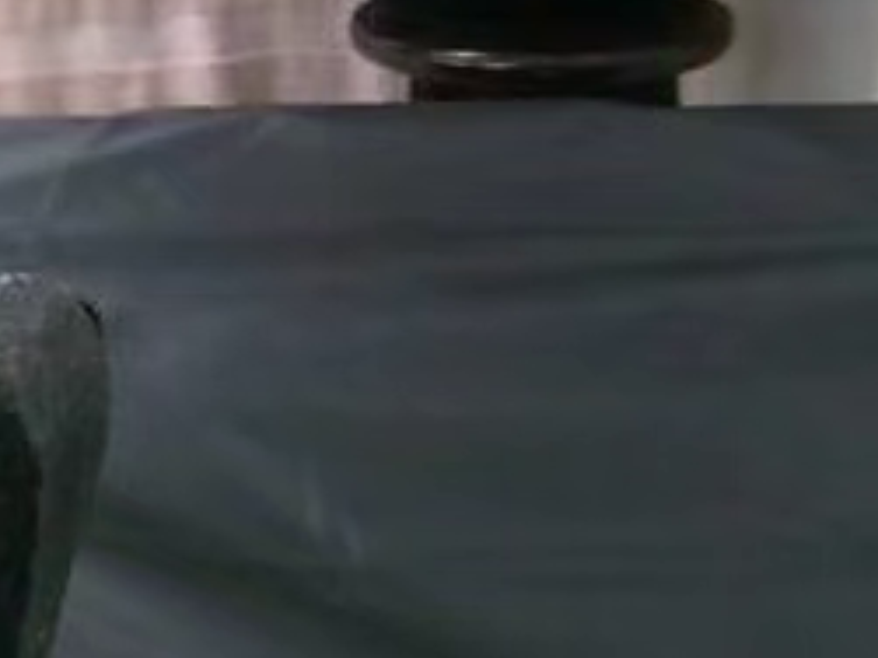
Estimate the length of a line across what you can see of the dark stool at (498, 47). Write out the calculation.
Real span ~ 23.7 cm
Edges: (358, 47), (725, 47)
Apparent span = 725 - 358 = 367 px
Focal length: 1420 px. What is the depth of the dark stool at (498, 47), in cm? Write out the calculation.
Distance from the camera = focal length * real span / apparent span = 1420 * 23.7 / 367 = 91.7 cm
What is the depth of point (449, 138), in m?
0.701
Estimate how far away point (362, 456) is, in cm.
40.0
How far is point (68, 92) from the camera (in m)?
1.256
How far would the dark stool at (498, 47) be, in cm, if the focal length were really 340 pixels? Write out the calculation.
Distance from the camera = focal length * real span / apparent span = 340 * 23.7 / 367 = 22.0 cm
